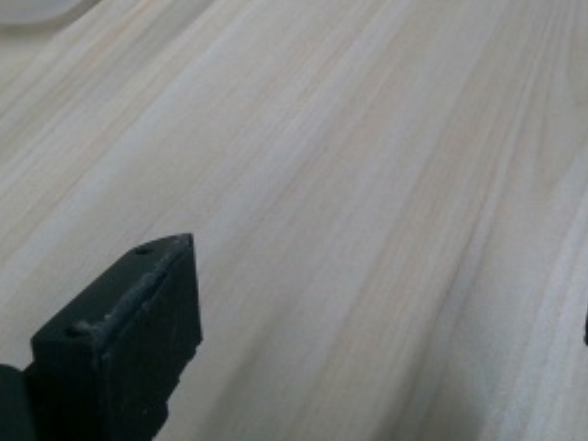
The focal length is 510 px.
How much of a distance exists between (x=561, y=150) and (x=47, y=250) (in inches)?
6.15

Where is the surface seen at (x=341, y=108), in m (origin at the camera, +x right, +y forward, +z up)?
(0.016, 0.164, 0.036)

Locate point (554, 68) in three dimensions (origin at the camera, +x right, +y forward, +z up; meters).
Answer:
(0.095, 0.176, 0.056)

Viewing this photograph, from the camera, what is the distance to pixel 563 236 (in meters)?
0.145

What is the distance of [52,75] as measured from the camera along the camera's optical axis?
165 millimetres

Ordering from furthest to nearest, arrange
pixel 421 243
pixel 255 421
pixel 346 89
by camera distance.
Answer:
pixel 346 89, pixel 421 243, pixel 255 421

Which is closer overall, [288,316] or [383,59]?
[288,316]

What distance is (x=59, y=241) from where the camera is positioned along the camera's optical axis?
0.140 metres

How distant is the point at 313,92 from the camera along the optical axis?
16.6cm

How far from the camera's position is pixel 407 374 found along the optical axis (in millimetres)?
125

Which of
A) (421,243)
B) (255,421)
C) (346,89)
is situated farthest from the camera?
(346,89)

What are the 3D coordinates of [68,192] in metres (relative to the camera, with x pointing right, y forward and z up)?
(-0.061, 0.147, 0.008)

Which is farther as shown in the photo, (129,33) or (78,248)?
(129,33)

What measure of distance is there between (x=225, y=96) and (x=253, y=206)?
1.59 inches

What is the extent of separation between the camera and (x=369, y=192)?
0.149 meters

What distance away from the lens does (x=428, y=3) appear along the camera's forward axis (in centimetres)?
18.8

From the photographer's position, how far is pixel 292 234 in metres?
0.143

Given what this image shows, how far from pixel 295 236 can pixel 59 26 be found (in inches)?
4.19

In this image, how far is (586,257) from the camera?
0.465ft

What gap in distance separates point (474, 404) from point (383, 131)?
85 millimetres

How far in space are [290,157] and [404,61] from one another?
57 millimetres

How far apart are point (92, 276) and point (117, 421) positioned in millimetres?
74
